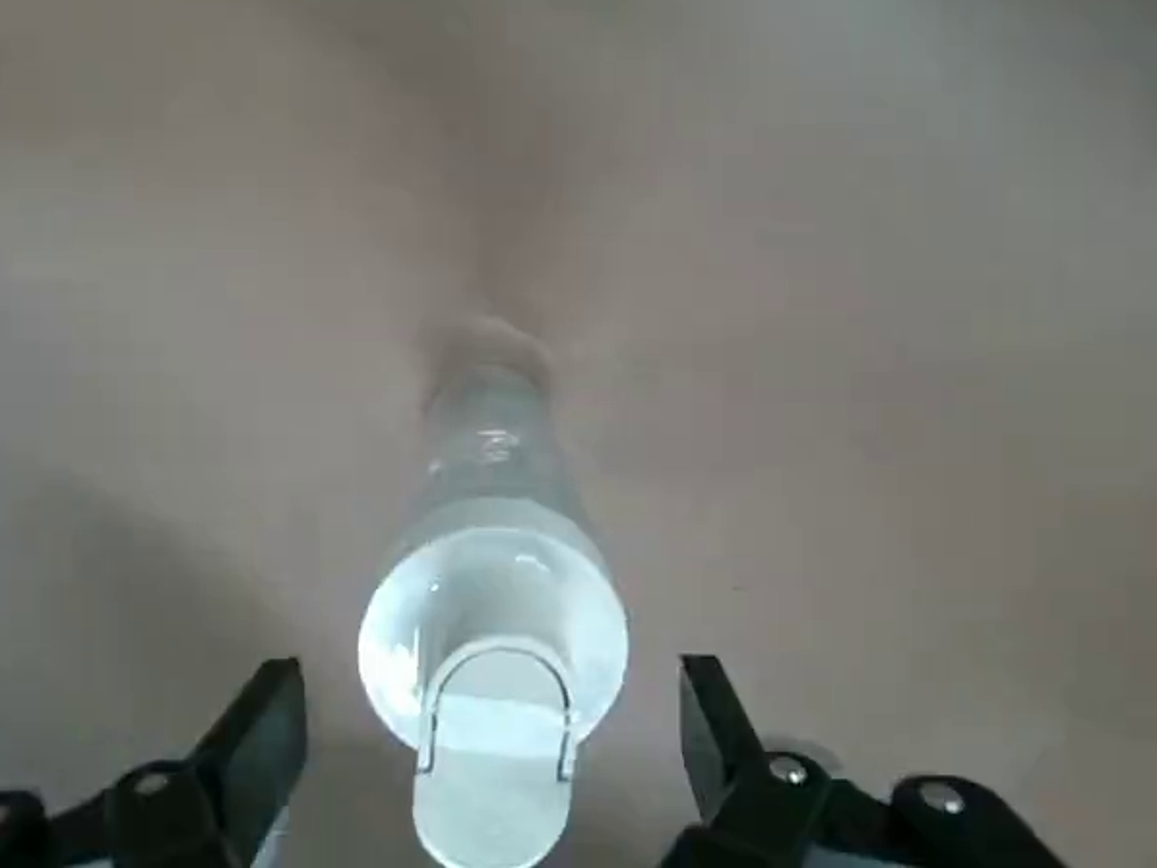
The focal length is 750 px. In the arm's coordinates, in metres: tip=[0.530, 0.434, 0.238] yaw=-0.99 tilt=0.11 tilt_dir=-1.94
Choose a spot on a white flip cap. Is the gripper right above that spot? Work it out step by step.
White flip cap: at (491, 801)
Where the gripper would land: (498, 669)
Error right in the image ≈ -0.001 m
Error up in the image ≈ -0.011 m
Image right, in the arm's axes = (cos(yaw), sin(yaw)) = (cos(-0.99), sin(-0.99)) = (0.549, -0.836)
Image up, in the arm's axes = (-sin(yaw), cos(yaw)) = (0.836, 0.549)
Move = error right × image right + error up × image up = -0.001 × (0.549, -0.836) + (-0.011) × (0.836, 0.549) = (-0.010, -0.005) m
Goal = tip + move = (0.530, 0.434) + (-0.010, -0.005) = (0.520, 0.429) m
Distance to move = √((-0.010)² + (-0.005)²) = 0.011 m
Lined up (within 0.02 m)? 0.011 < 0.02, so yes
